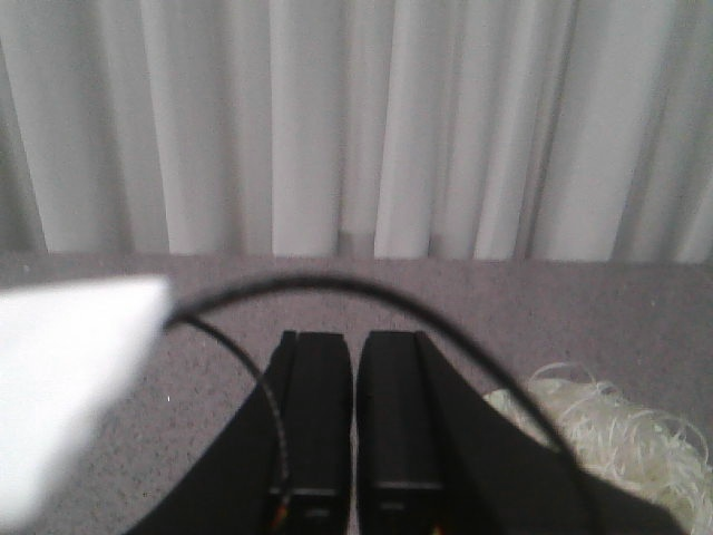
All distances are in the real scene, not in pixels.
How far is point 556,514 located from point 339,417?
35mm

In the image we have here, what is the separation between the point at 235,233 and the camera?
0.749 meters

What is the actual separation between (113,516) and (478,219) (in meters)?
0.512

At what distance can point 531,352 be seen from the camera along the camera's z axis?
0.542m

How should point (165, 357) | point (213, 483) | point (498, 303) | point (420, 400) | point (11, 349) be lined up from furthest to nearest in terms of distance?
point (498, 303) → point (165, 357) → point (11, 349) → point (420, 400) → point (213, 483)

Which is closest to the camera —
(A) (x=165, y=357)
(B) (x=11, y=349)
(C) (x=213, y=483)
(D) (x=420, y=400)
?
(C) (x=213, y=483)

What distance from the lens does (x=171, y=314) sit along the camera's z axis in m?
0.174

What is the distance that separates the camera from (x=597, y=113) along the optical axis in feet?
2.074

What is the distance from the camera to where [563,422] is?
358 millimetres

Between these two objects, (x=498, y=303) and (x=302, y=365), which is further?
(x=498, y=303)

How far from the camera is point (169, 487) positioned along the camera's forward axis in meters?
0.399

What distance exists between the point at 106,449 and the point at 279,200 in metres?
0.334

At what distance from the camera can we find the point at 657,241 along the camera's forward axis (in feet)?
2.395

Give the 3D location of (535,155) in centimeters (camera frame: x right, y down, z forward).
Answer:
(22.0, -10.8, 68.0)

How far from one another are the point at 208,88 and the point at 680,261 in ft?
2.079

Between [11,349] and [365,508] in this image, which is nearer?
[365,508]

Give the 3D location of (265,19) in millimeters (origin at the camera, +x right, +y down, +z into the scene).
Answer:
(-101, -245, 602)

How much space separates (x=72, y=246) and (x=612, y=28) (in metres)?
0.701

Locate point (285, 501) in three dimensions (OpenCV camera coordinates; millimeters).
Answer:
(-9, 33, 70)

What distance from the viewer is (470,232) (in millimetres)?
719

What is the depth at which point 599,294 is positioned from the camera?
642 millimetres

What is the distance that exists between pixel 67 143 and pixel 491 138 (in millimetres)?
511

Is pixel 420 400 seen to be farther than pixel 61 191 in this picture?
No
